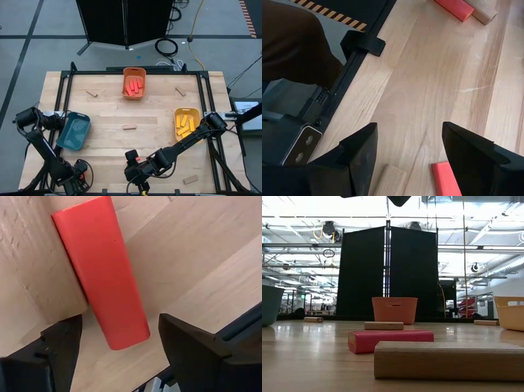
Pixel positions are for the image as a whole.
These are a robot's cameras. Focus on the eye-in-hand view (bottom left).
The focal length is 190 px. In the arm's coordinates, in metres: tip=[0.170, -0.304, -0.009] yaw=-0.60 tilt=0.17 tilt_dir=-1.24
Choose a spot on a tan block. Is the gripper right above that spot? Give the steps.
Tan block: pixel (10, 237)
Where the gripper would land: (120, 322)
Offset right in the image ≈ -0.049 m
Offset up in the image ≈ 0.052 m
Image right, in the arm's axes = (cos(yaw), sin(yaw)) = (cos(-0.60), sin(-0.60)) = (0.825, -0.565)
Image up, in the arm's axes = (-sin(yaw), cos(yaw)) = (0.565, 0.825)
Move = offset right × image right + offset up × image up = -0.049 × (0.825, -0.565) + 0.052 × (0.565, 0.825) = (-0.011, 0.071) m
New position = tip + move = (0.170, -0.304) + (-0.011, 0.071) = (0.159, -0.233) m
Length of the move = √((-0.011)² + 0.071²) = 0.072 m
Lined up (within 0.02 m)? 0.072 ≥ 0.02, so no
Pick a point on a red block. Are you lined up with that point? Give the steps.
Red block: pixel (102, 271)
Where the gripper would land: (120, 322)
Offset right in the image ≈ -0.012 m
Offset up in the image ≈ 0.038 m
Image right, in the arm's axes = (cos(yaw), sin(yaw)) = (cos(-0.60), sin(-0.60)) = (0.825, -0.565)
Image up, in the arm's axes = (-sin(yaw), cos(yaw)) = (0.565, 0.825)
Move = offset right × image right + offset up × image up = -0.012 × (0.825, -0.565) + 0.038 × (0.565, 0.825) = (0.012, 0.038) m
New position = tip + move = (0.170, -0.304) + (0.012, 0.038) = (0.182, -0.266) m
Length of the move = √(0.012² + 0.038²) = 0.040 m
Lined up (within 0.02 m)? 0.040 ≥ 0.02, so no
